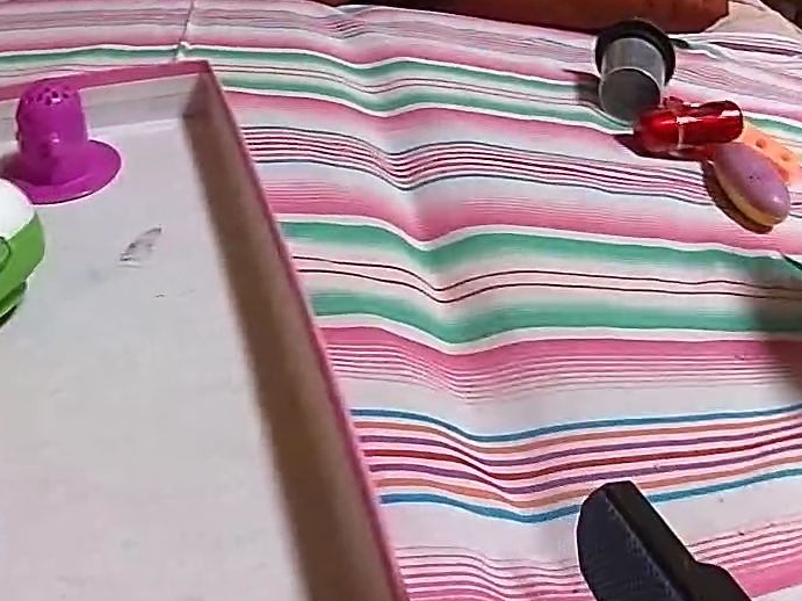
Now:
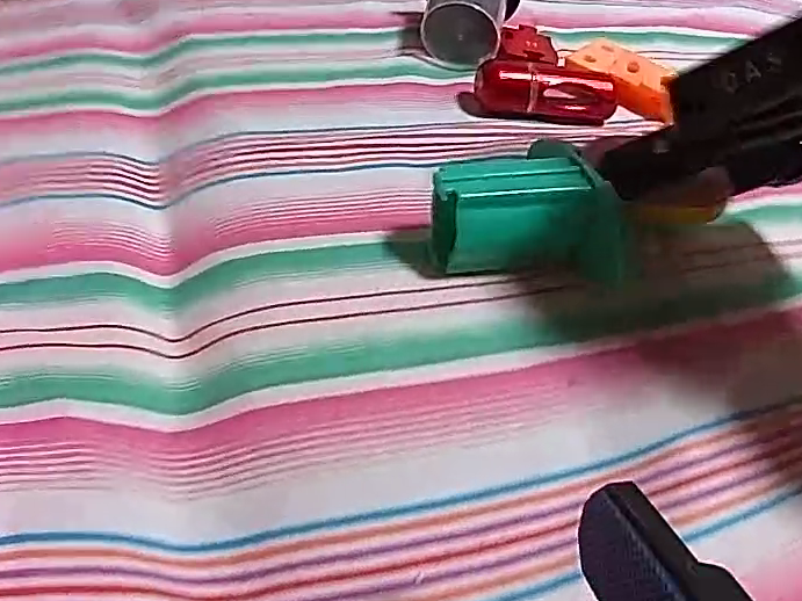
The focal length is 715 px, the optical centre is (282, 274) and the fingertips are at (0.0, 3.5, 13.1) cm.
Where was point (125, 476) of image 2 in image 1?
[427, 378]
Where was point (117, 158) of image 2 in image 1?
[363, 143]
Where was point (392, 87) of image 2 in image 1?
[577, 128]
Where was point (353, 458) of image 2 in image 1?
[598, 383]
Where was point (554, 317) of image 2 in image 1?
[723, 313]
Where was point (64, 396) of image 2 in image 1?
[370, 312]
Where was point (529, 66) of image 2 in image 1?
[687, 129]
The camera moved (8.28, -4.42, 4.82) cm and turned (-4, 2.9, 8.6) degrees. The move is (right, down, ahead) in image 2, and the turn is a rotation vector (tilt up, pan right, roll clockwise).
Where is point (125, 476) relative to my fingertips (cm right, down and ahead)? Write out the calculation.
In image 1: (427, 378)
Lens distortion: small
Corrected for the turn = (427, 378) rotated by (4, -2.9, -8.6) degrees = (399, 307)
Shift in x = 399 - 125 = 274 px
Pixels from centre = 399 - 282 = 117 px
Depth = (focal length * move right - pixels from centre * move ahead) / shift = (715 * 8.28 - 117 * 4.82) / 274 = (5920.2 - 563.94) / 274 = 5356.26 / 274 = 19.5 cm
Right of the camera ≈ -4.5 cm
Down from the camera ≈ 5.8 cm
Offset = (right, down, depth) - fingertips = (-4.5, 5.8, 19.5) - (0.0, 3.5, 13.1) = (-4.5, 2.3, 6.4) cm
Between the fingers? no
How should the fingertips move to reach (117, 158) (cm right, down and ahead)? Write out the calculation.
In image 1: (363, 143)
Lens distortion: small
Corrected for the turn = (363, 143) rotated by (4, -2.9, -8.6) degrees = (303, 83)
Shift in x = 303 - 117 = 186 px
Pixels from centre = 303 - 282 = 21 px
Depth = (focal length * move right - pixels from centre * move ahead) / shift = (715 * 8.28 - 21 * 4.82) / 186 = (5920.2 - 101.22) / 186 = 5818.98 / 186 = 31.3 cm
Right of the camera ≈ -7.4 cm
Down from the camera ≈ -5.2 cm
Offset = (right, down, depth) - fingertips = (-7.4, -5.2, 31.3) - (0.0, 3.5, 13.1) = (-7.4, -8.7, 18.2) cm
Between the fingers? no
